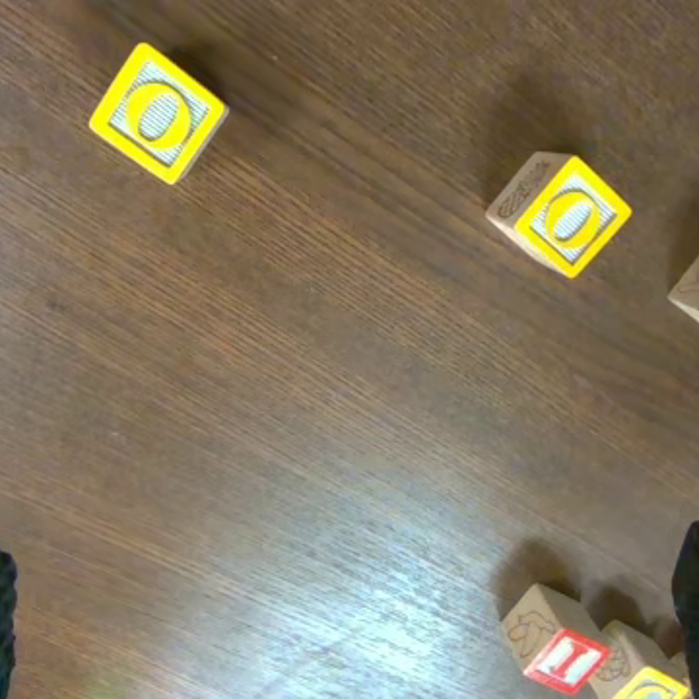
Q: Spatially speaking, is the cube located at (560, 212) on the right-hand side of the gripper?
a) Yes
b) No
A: a) Yes
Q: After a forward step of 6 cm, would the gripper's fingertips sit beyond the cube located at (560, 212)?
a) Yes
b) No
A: b) No
